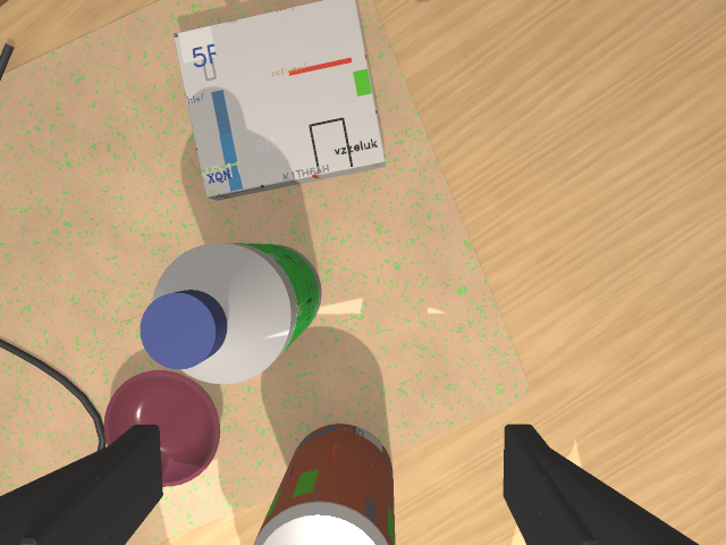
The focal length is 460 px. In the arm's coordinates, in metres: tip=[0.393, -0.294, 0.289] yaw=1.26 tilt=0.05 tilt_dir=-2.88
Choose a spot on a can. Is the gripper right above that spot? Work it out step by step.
Can: pixel (334, 492)
Where the gripper would land: (368, 316)
Error right in the image ≈ -0.015 m
Error up in the image ≈ -0.076 m
Image right, in the arm's axes = (cos(yaw), sin(yaw)) = (cos(1.26), sin(1.26)) = (0.306, 0.952)
Image up, in the arm's axes = (-sin(yaw), cos(yaw)) = (-0.952, 0.306)
Move = error right · image right + error up · image up = -0.015 · (0.306, 0.952) + (-0.076) · (-0.952, 0.306) = (0.068, -0.038) m
Target = tip + move = (0.393, -0.294) + (0.068, -0.038) = (0.461, -0.332) m
Length of the move = √(0.068² + (-0.038)²) = 0.078 m
Lined up (within 0.02 m)? 0.078 ≥ 0.02, so no
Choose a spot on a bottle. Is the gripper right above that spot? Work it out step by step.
Bottle: pixel (229, 309)
Where the gripper would land: (368, 316)
Error right in the image ≈ -0.054 m
Error up in the image ≈ 0.023 m
Image right, in the arm's axes = (cos(yaw), sin(yaw)) = (cos(1.26), sin(1.26)) = (0.306, 0.952)
Image up, in the arm's axes = (-sin(yaw), cos(yaw)) = (-0.952, 0.306)
Move = error right · image right + error up · image up = -0.054 · (0.306, 0.952) + 0.023 · (-0.952, 0.306) = (-0.038, -0.044) m
Target = tip + move = (0.393, -0.294) + (-0.038, -0.044) = (0.355, -0.338) m
Length of the move = √((-0.038)² + (-0.044)²) = 0.058 m
Lined up (within 0.02 m)? 0.058 ≥ 0.02, so no
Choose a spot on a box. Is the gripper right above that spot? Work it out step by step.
Box: pixel (280, 99)
Where the gripper would land: (368, 316)
Error right in the image ≈ -0.055 m
Error up in the image ≈ 0.145 m
Image right, in the arm's axes = (cos(yaw), sin(yaw)) = (cos(1.26), sin(1.26)) = (0.306, 0.952)
Image up, in the arm's axes = (-sin(yaw), cos(yaw)) = (-0.952, 0.306)
Move = error right · image right + error up · image up = -0.055 · (0.306, 0.952) + 0.145 · (-0.952, 0.306) = (-0.155, -0.008) m
Target = tip + move = (0.393, -0.294) + (-0.155, -0.008) = (0.238, -0.302) m
Length of the move = √((-0.155)² + (-0.008)²) = 0.155 m
Lined up (within 0.02 m)? 0.155 ≥ 0.02, so no
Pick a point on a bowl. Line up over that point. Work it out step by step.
Bowl: pixel (175, 418)
Where the gripper would land: (368, 316)
Error right in the image ≈ -0.141 m
Error up in the image ≈ -0.074 m
Image right, in the arm's axes = (cos(yaw), sin(yaw)) = (cos(1.26), sin(1.26)) = (0.306, 0.952)
Image up, in the arm's axes = (-sin(yaw), cos(yaw)) = (-0.952, 0.306)
Move = error right · image right + error up · image up = -0.141 · (0.306, 0.952) + (-0.074) · (-0.952, 0.306) = (0.027, -0.157) m
Target = tip + move = (0.393, -0.294) + (0.027, -0.157) = (0.420, -0.451) m
Length of the move = √(0.027² + (-0.157)²) = 0.159 m
Lined up before moving (within 0.02 m)? 0.159 ≥ 0.02, so no
